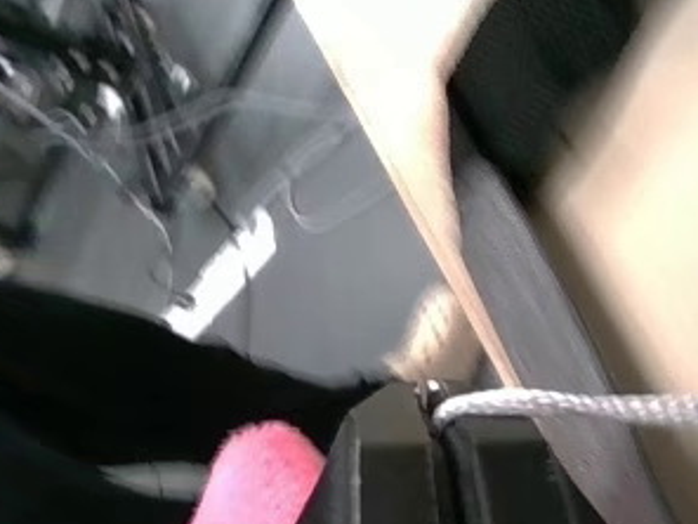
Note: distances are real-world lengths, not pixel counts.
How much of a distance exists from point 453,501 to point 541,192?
0.273 ft

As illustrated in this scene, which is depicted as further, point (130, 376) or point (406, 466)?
point (130, 376)

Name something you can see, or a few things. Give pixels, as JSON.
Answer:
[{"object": "white cord", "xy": [649, 411]}]

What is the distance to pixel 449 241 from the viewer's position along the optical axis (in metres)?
0.16

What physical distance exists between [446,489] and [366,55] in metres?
0.14

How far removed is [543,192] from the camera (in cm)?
14.7

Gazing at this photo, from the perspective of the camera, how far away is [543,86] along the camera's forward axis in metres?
0.15

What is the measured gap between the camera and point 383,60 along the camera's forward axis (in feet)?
0.63

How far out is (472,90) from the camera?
0.540ft

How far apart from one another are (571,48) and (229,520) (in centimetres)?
9.1

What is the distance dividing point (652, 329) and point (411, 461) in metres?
0.06

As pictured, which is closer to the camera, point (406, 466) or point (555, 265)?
point (406, 466)

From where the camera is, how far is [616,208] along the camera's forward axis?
135mm

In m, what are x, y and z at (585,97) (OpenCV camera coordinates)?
(0.036, -0.025, 0.144)

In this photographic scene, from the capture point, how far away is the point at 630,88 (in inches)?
5.41

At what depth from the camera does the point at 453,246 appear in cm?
16.0

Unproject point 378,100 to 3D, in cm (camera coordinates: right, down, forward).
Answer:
(0.6, -3.2, 19.0)
